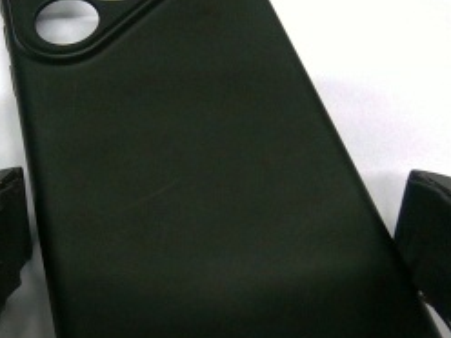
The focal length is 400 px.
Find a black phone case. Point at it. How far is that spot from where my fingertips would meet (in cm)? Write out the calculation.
Where the fingertips would meet: pixel (208, 199), depth: about 11.4 cm
Black phone case: pixel (230, 280), depth: about 8.5 cm
Forward = object depth - fingertip depth = 8.5 - 11.4 = -2.9 cm
Right of the fingertips: about 0.2 cm
Down from the fingertips: about 1.6 cm
Total distance = sqrt(forward^2 + right^2 + down^2) = sqrt((-2.9)^2 + 0.2^2 + 1.6^2) = 3.3 cm
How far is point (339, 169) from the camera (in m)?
0.095
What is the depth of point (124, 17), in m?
0.111
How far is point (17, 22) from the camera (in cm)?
10.9
